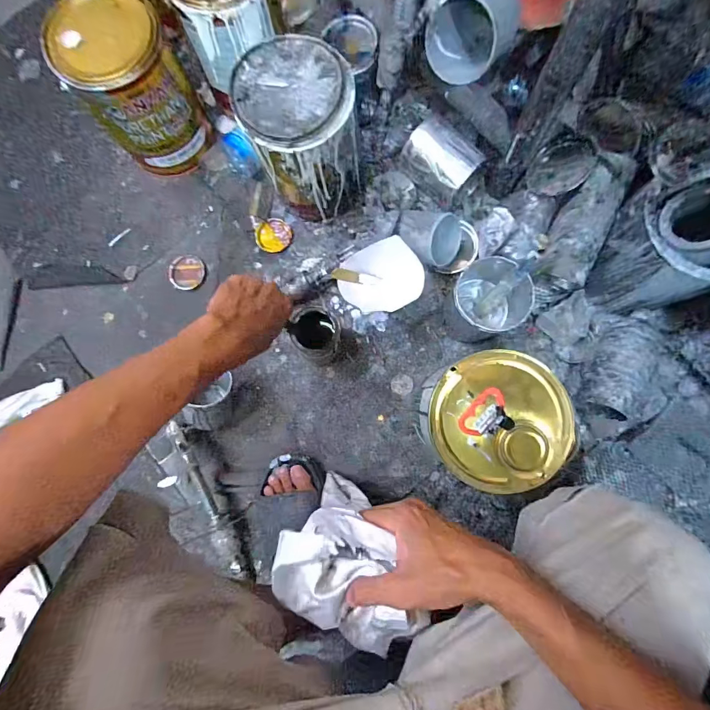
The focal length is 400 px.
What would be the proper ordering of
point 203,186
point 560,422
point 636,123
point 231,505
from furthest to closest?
point 203,186
point 231,505
point 636,123
point 560,422

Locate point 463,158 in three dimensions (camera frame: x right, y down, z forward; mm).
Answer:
(167, -302, 610)

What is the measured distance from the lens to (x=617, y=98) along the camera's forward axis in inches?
20.71

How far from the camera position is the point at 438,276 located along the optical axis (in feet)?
2.211

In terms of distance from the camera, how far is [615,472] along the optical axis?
63.0cm

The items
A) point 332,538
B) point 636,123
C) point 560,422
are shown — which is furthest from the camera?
point 636,123

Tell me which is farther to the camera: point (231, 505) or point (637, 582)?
point (231, 505)

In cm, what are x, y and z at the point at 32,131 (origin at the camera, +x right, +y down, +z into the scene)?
(-61.8, -42.9, 76.1)

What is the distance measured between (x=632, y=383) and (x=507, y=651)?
1.309ft

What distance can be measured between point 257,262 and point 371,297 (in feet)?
0.783

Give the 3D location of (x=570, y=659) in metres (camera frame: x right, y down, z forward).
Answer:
(0.154, 0.217, 0.283)

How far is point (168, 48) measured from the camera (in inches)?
22.83

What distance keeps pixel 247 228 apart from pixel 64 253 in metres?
0.346

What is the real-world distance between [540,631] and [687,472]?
0.468 metres

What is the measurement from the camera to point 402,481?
652 millimetres

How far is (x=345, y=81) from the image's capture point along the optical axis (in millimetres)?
518

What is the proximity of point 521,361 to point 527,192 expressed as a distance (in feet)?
0.982

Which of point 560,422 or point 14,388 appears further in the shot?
point 14,388

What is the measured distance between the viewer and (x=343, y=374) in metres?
0.671

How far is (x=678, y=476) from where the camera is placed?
59.9 cm

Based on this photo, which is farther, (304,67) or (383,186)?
(383,186)

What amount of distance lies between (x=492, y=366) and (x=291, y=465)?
35.6 centimetres

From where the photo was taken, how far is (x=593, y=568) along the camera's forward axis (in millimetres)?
363
